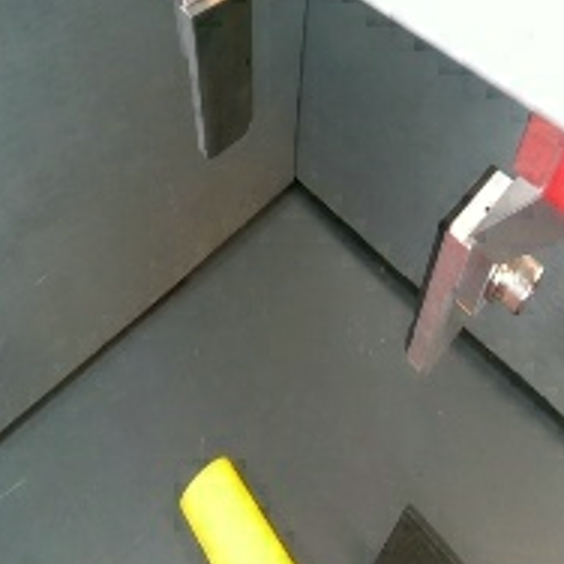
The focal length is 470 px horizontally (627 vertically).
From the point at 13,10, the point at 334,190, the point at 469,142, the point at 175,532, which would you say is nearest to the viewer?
the point at 175,532

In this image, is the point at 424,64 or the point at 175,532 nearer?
the point at 175,532

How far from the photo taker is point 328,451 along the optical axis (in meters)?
0.299

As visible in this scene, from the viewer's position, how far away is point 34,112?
0.307 meters

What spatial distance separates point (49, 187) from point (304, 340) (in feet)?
0.621

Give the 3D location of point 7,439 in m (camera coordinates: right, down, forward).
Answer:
(-0.180, 0.077, 0.302)

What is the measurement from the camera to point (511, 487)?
28.7 centimetres

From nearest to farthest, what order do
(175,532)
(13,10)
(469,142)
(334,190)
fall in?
(175,532)
(13,10)
(469,142)
(334,190)

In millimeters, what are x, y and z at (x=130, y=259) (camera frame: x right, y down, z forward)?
(-109, -12, 340)

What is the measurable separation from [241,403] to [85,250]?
0.436 feet

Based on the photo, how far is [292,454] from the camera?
0.979 feet

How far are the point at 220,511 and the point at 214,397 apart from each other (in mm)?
74

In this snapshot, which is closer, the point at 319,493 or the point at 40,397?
the point at 319,493

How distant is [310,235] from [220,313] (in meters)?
0.092

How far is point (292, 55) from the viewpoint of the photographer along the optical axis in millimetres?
409

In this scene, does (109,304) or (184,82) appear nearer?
(109,304)

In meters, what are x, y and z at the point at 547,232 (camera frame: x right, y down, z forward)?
(0.055, -0.008, 0.098)

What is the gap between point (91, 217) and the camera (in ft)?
1.067

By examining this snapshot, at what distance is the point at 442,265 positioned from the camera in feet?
0.378

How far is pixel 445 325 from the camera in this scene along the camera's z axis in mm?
124

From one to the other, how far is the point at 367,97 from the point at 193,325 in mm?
194

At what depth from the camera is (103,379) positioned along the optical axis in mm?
325

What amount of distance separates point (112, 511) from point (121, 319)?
0.337 ft
